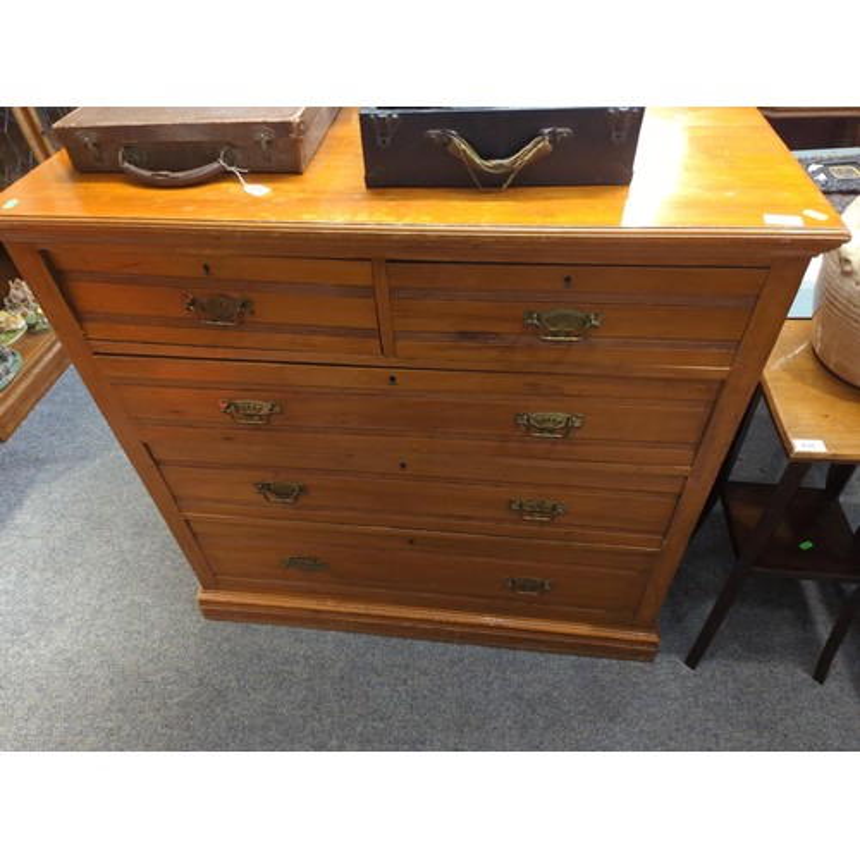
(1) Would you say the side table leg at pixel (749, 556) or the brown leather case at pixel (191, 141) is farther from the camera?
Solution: the side table leg
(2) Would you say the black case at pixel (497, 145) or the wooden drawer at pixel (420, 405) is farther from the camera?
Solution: the wooden drawer
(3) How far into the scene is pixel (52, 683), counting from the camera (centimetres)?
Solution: approx. 184.5 centimetres
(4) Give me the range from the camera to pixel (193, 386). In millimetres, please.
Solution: approx. 1427 millimetres
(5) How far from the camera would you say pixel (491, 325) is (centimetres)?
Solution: approx. 126.7 centimetres
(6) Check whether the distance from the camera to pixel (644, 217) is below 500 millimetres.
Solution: no
